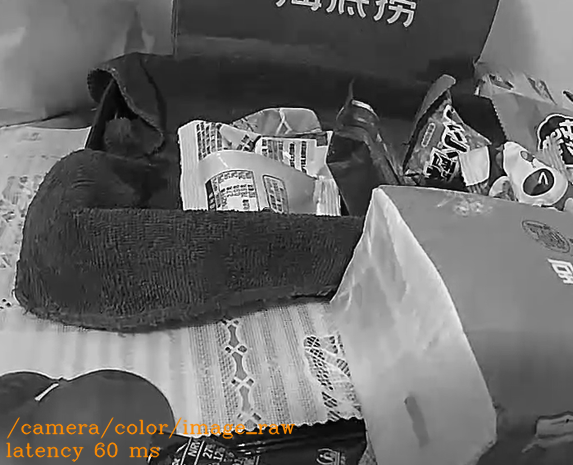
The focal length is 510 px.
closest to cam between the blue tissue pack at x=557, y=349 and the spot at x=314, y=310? blue tissue pack at x=557, y=349
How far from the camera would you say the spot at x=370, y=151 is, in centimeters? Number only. 19.6
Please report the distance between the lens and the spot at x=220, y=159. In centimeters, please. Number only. 20.0
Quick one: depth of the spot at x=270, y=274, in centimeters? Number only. 16.6
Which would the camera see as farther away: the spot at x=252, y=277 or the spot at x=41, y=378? spot at x=252, y=277
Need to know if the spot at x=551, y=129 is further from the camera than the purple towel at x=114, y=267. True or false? true
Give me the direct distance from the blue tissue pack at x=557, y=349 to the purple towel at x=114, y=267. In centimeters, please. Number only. 12.6
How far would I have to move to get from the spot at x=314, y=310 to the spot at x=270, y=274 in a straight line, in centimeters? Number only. 2.6
